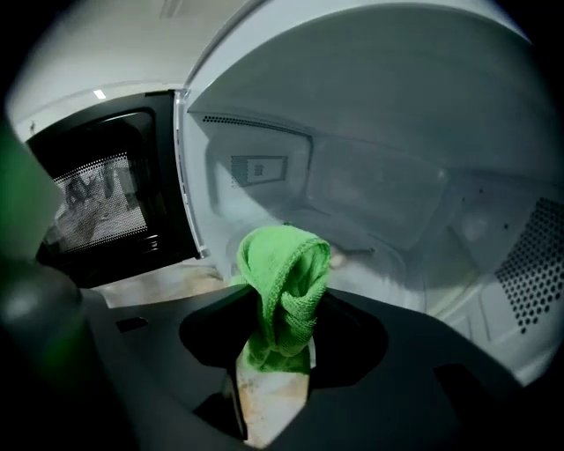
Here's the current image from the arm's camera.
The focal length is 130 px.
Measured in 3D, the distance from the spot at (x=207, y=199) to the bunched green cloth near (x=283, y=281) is 0.156 meters.
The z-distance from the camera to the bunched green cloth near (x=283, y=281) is 0.071 meters.
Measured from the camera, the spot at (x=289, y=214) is 0.290 meters away.
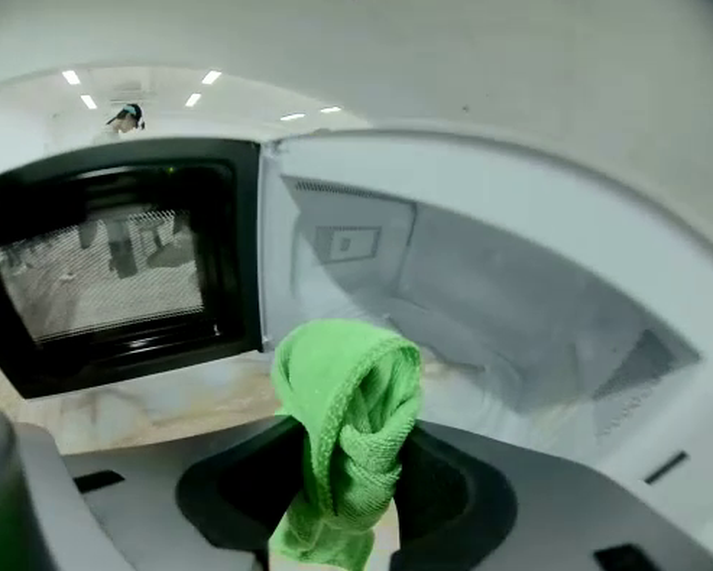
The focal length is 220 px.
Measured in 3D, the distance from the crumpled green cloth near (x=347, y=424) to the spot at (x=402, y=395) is 0.024 meters.
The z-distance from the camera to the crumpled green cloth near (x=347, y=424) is 0.067 meters.
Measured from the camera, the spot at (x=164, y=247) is 0.162 meters away.
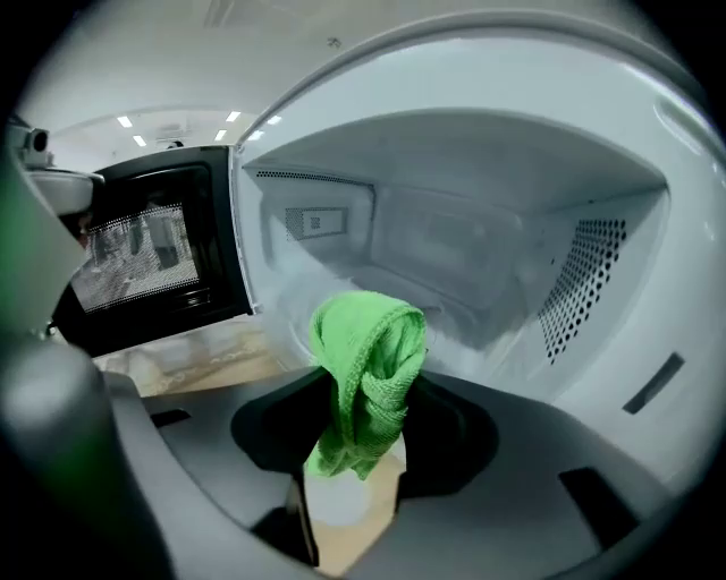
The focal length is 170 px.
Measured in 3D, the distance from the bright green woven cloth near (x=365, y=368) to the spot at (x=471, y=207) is 0.279 meters.
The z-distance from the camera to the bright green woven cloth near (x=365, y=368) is 0.074 meters.
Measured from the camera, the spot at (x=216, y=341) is 0.194 meters away.
